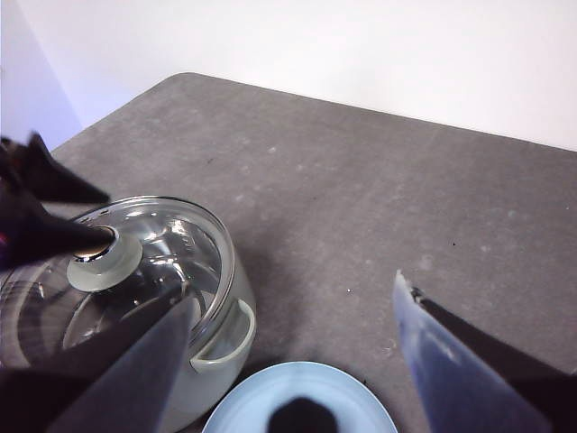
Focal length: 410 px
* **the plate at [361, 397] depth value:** 0.421 m.
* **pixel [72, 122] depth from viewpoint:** 1.460 m.
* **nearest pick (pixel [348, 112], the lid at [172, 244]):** The lid at [172, 244].
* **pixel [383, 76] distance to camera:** 0.784 m.
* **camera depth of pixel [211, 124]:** 0.858 m.
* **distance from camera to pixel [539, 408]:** 0.068 m.
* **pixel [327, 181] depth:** 0.689 m.
